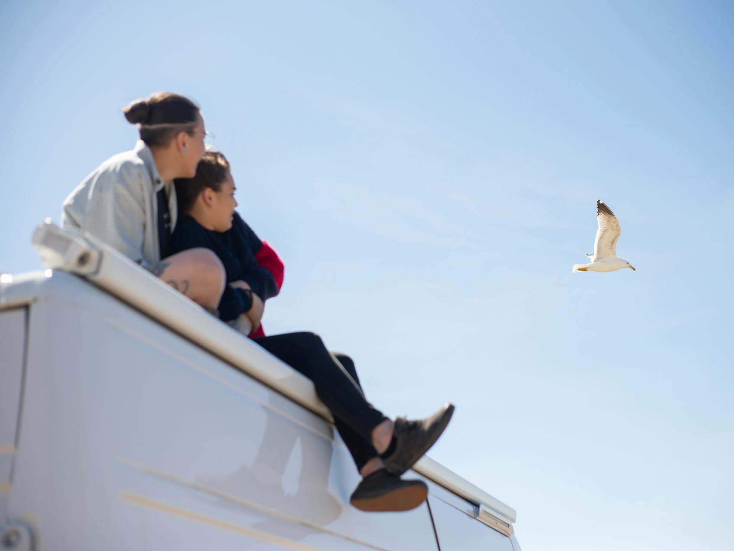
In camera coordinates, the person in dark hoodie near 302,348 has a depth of 12.4 ft.
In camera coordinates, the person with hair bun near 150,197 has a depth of 12.8 ft.
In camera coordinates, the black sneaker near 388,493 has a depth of 11.4 ft.
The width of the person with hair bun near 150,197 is 1.5 ft.
